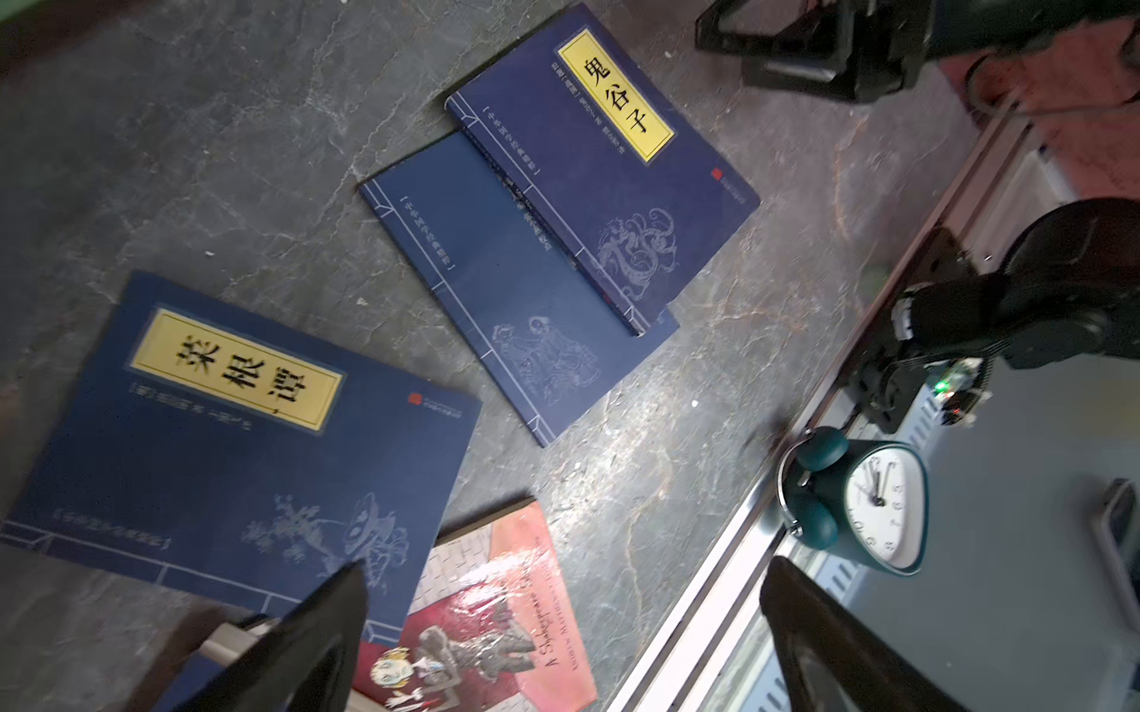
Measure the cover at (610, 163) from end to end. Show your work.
Actual size ≈ 18.8 cm
Edges: (514, 48), (700, 269)
Size in the image = √((700 − 514)² + (269 − 48)²) = 289 px
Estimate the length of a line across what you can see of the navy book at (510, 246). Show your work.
Actual size ≈ 18.5 cm
Edges: (436, 143), (611, 387)
Size in the image = √((611 − 436)² + (387 − 143)²) = 300 px
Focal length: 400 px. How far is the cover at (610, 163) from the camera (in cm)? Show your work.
Distance = focal length × actual size / size in the image = 400 × 18.8 / 289 = 26.0 cm
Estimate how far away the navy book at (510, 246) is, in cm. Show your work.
Distance = focal length × actual size / size in the image = 400 × 18.5 / 300 = 24.7 cm
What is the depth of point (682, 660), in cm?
28.6
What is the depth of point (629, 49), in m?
0.32
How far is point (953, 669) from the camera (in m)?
0.35
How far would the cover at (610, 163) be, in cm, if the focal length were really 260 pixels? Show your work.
Distance = focal length × actual size / size in the image = 260 × 18.8 / 289 = 16.9 cm
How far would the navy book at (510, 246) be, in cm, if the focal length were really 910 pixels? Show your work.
Distance = focal length × actual size / size in the image = 910 × 18.5 / 300 = 56.1 cm
